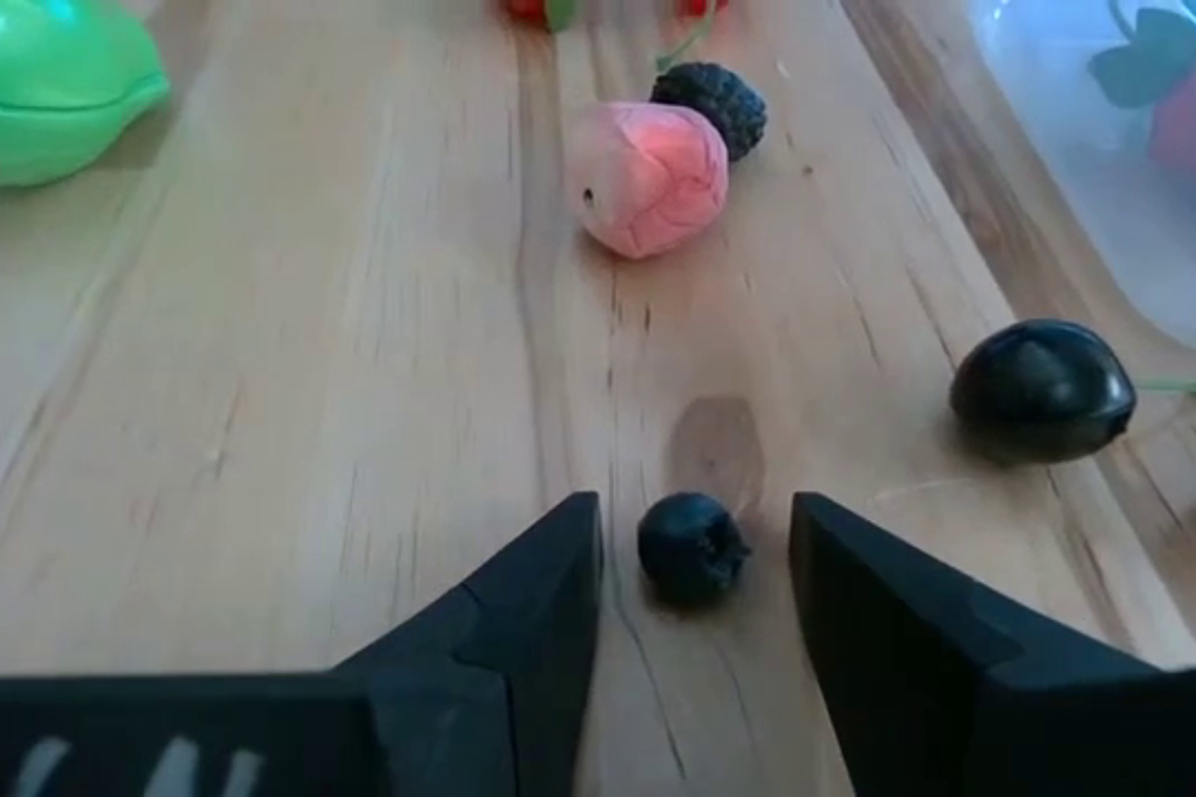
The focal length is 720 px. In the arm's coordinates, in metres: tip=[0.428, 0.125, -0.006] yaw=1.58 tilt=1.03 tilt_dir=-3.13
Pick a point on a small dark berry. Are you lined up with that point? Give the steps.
Small dark berry: pixel (692, 550)
Where the gripper would land if lowered straight down: (706, 523)
Gap right in the picture ≈ -0.003 m
Gap up in the picture ≈ -0.006 m
Picture right, in the arm's axes = (cos(yaw), sin(yaw)) = (cos(1.58), sin(1.58)) = (-0.009, 1.000)
Picture up, in the arm's axes = (-sin(yaw), cos(yaw)) = (-1.000, -0.009)
Move = gap right × picture right + gap up × picture up = -0.003 × (-0.009, 1.000) + (-0.006) × (-1.000, -0.009) = (0.006, -0.003) m
Target = tip + move = (0.428, 0.125) + (0.006, -0.003) = (0.434, 0.122) m
Distance to move = √(0.006² + (-0.003)²) = 0.007 m
Lined up (within 0.02 m)? 0.007 < 0.02, so yes
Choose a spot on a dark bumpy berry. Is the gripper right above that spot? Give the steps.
Dark bumpy berry: pixel (709, 105)
Where the gripper would land if lowered straight down: (706, 523)
Gap right in the picture ≈ 0.005 m
Gap up in the picture ≈ 0.090 m
Picture right, in the arm's axes = (cos(yaw), sin(yaw)) = (cos(1.58), sin(1.58)) = (-0.009, 1.000)
Picture up, in the arm's axes = (-sin(yaw), cos(yaw)) = (-1.000, -0.009)
Move = gap right × picture right + gap up × picture up = 0.005 × (-0.009, 1.000) + 0.090 × (-1.000, -0.009) = (-0.090, 0.004) m
Target = tip + move = (0.428, 0.125) + (-0.090, 0.004) = (0.338, 0.129) m
Distance to move = √((-0.090)² + 0.004²) = 0.090 m
Lined up (within 0.02 m)? 0.090 ≥ 0.02, so no
